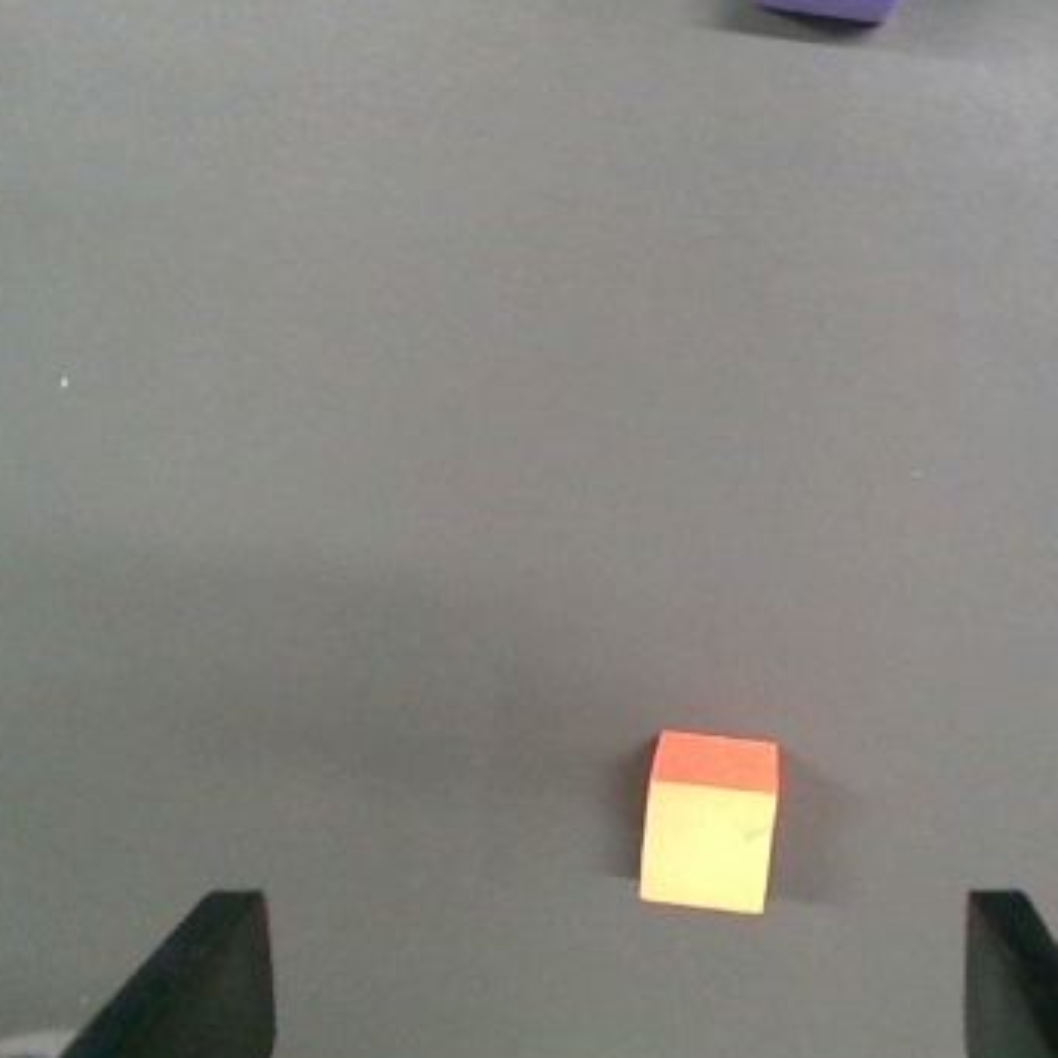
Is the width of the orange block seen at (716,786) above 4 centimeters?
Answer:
yes
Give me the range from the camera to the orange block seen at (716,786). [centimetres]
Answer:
56.0
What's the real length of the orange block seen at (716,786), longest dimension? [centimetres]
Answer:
8.1
